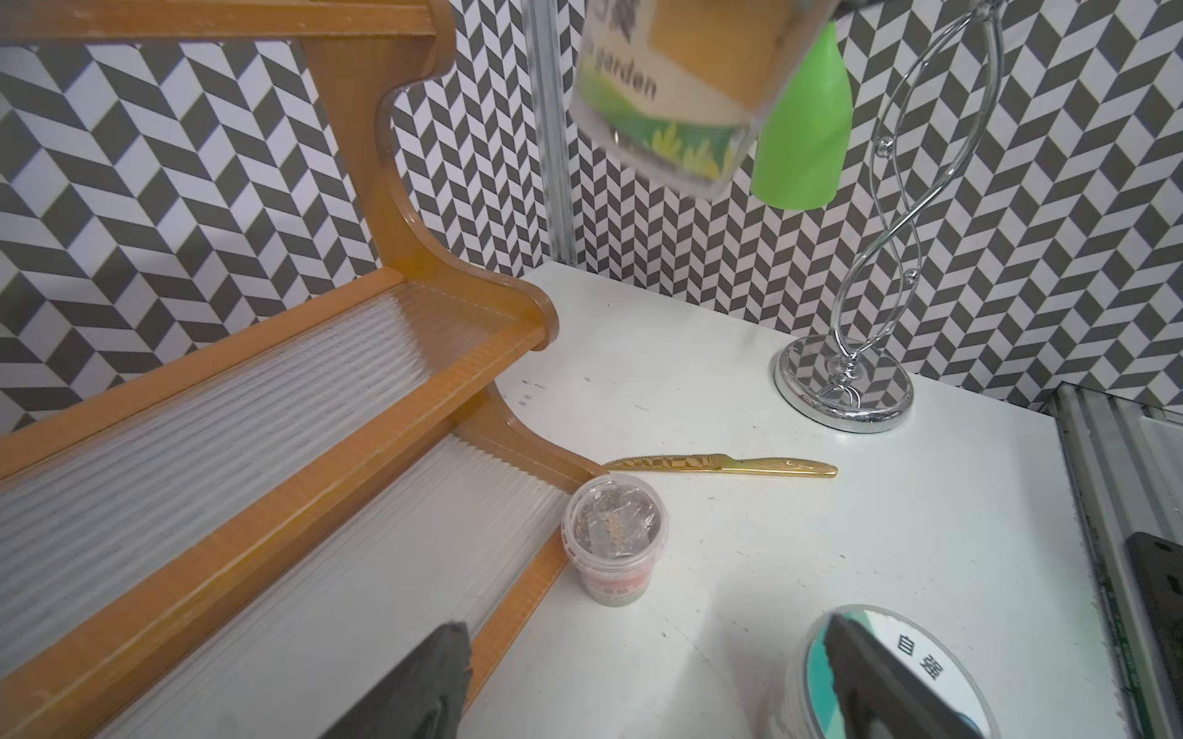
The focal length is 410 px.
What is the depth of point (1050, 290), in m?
0.427
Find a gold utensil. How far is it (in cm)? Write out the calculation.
Pixel: (667, 463)
Opposite edges: (614, 460), (836, 467)
Apparent size = √((836 - 614)² + (467 - 460)²) = 222 px
Real size ≈ 20.7 cm
Distance = focal length × real size / apparent size = 410 × 20.7 / 222 = 38.2 cm
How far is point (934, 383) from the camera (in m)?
0.479
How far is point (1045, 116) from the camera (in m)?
0.366
